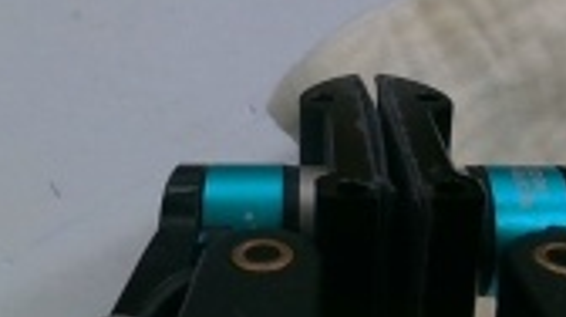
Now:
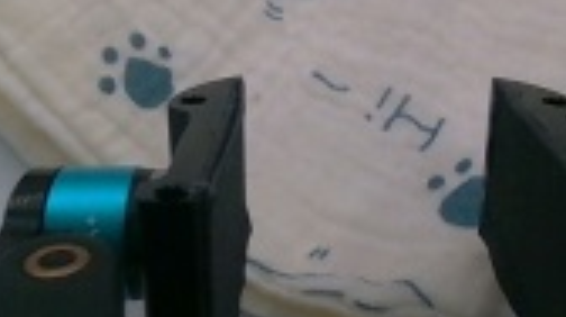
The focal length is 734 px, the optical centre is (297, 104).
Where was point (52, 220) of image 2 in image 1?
on the gripper
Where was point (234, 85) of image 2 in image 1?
on the gripper
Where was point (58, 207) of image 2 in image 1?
on the gripper
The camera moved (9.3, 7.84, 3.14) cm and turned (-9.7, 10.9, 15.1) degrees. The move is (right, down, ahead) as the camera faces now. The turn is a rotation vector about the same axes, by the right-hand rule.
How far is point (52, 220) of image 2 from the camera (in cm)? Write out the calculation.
Match in image 1: it moves with the camera, so can't triangulate
Depth ~ 7.8 cm
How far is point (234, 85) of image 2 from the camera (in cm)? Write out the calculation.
Match in image 1: it moves with the camera, so can't triangulate
Depth ~ 9.9 cm
